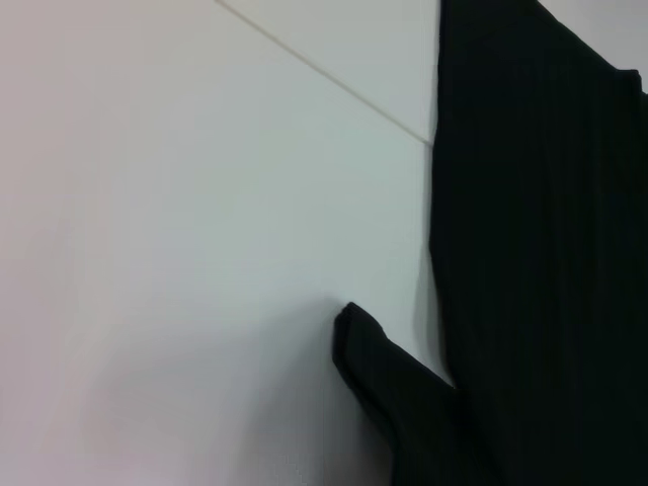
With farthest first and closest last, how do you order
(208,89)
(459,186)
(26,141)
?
(459,186) → (208,89) → (26,141)

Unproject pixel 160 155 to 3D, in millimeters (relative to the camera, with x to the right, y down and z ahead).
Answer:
(-66, -39, 261)

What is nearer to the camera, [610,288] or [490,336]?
[490,336]

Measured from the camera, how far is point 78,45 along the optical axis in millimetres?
261

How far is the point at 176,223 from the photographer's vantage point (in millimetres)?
251

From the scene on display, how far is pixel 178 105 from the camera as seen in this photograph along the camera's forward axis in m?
0.278

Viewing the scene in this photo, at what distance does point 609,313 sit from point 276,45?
26.5cm

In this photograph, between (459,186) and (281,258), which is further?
(459,186)

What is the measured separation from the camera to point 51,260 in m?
0.216

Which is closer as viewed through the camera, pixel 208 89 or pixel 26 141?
pixel 26 141

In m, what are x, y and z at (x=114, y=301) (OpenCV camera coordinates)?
(-0.072, 0.019, 0.223)

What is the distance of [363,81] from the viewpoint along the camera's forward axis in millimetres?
364

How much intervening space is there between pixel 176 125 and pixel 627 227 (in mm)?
349

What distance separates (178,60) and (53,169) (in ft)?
0.295

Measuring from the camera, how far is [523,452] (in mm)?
303

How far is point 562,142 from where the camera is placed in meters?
0.462

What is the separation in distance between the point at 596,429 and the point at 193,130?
0.269m

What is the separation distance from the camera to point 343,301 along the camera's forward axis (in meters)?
0.283

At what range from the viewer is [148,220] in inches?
9.62

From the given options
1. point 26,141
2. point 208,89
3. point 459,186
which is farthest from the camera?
point 459,186

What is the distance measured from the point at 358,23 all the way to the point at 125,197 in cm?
21.3

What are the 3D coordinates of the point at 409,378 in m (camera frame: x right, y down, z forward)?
(0.042, 0.060, 0.283)

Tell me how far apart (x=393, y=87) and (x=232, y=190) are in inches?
6.01
